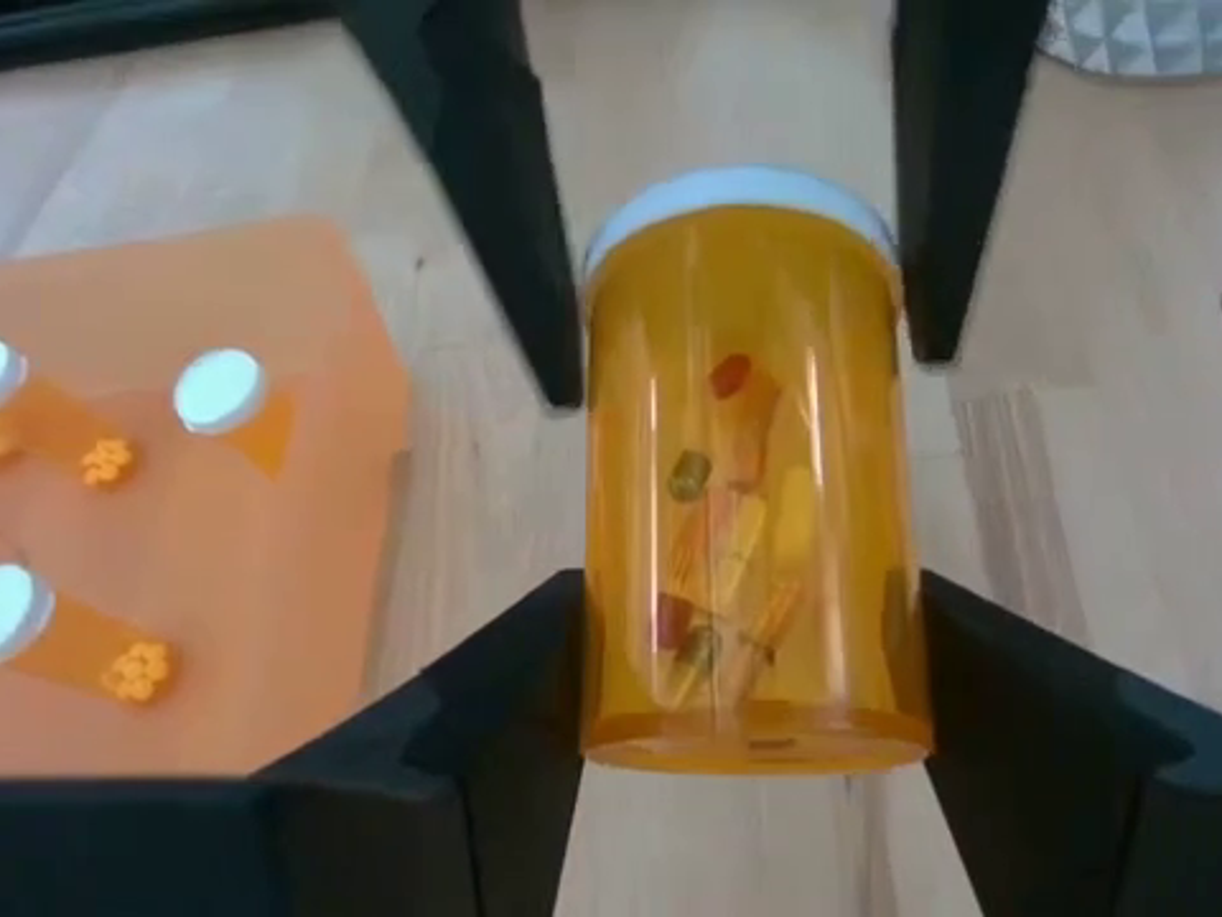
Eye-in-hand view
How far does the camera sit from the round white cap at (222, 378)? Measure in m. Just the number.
0.240
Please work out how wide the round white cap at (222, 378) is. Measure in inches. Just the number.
1.1
